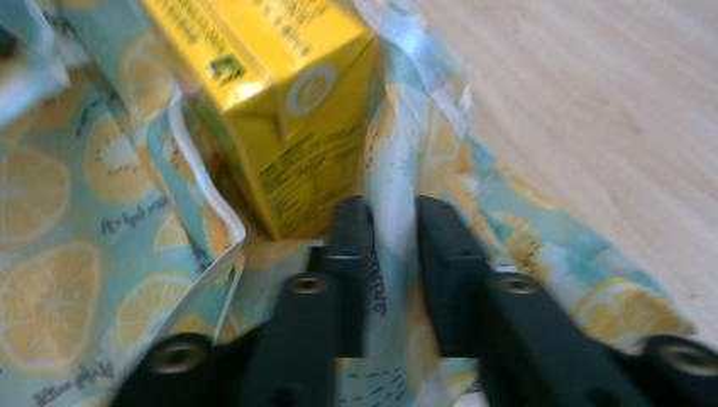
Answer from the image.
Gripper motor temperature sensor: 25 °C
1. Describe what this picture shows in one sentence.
A black gripper is pinching the edge of a light blue bag printed with fruit slices, which has a yellow carton inside it.
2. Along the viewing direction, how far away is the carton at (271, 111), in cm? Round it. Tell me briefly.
Looks like 9 centimetres.
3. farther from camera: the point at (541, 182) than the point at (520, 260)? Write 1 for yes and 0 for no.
1
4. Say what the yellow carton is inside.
a fruit-patterned bag
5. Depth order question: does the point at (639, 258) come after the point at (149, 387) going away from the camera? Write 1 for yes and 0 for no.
1
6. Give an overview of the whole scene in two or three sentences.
A light blue bag with a pattern of yellow and orange fruit slices lies open on a pale wooden surface, with a shiny yellow carton inside. Two dark gripper fingers reach in from the bottom and hold a fold of the bag. The image is somewhat blurry.
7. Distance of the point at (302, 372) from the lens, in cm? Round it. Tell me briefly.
About 5 centimetres from the camera.
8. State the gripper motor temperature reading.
25 °C
